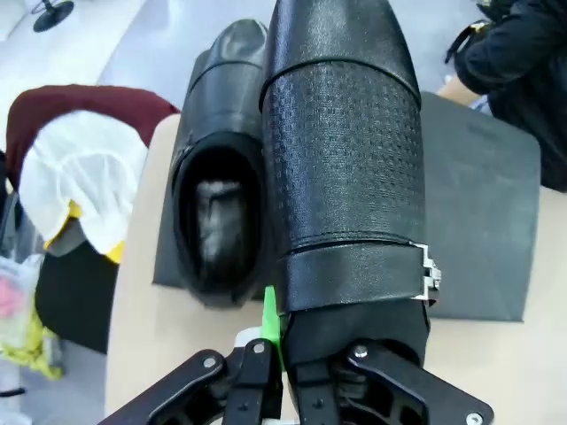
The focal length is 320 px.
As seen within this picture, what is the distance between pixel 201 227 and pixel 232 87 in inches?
4.71

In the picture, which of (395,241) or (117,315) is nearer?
(395,241)

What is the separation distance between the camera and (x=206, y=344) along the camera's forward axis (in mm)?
341

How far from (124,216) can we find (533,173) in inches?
34.45

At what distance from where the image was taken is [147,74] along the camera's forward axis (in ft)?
4.987

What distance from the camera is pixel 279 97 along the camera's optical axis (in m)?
0.118

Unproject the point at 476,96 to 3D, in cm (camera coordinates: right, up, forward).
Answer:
(31.6, 20.1, 44.0)

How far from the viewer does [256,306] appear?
0.360 meters

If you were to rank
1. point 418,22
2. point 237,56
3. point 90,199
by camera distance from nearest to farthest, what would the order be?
1. point 237,56
2. point 90,199
3. point 418,22

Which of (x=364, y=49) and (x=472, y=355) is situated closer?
(x=364, y=49)

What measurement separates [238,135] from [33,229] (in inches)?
52.99

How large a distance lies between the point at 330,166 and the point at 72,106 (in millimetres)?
712

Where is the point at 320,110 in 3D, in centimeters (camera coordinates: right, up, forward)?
(1.3, 3.8, 11.0)

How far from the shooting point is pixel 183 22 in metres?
1.658

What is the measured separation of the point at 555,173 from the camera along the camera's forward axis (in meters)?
0.433

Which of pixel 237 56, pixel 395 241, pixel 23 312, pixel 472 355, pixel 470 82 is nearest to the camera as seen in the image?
pixel 395 241

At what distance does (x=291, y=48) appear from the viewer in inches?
4.55

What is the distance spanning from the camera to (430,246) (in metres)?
0.321

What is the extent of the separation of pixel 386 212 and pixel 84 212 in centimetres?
88.4

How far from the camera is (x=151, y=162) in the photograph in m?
0.391

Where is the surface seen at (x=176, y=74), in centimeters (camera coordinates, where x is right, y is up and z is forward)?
(-57.3, 75.9, 153.3)

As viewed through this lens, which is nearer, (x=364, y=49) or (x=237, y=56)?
(x=364, y=49)
